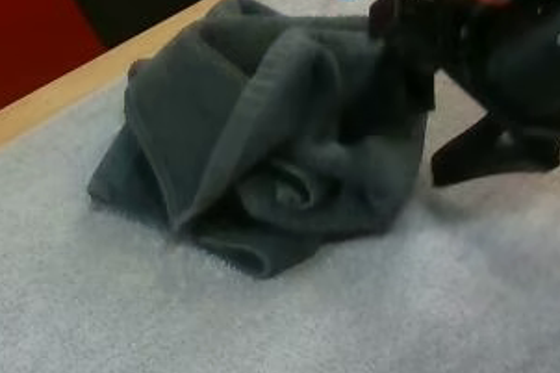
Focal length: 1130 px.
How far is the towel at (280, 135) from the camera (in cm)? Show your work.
Actual size ≈ 15.4 cm
Endpoints: (128, 80), (416, 184)
Size in pixels = √((416 − 128)² + (184 − 80)²) = 306 px
Depth = focal length × actual size / size in pixels = 1130 × 15.4 / 306 = 56.9 cm
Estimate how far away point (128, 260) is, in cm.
58.4
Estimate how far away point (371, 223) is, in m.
0.562
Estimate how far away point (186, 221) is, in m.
0.572
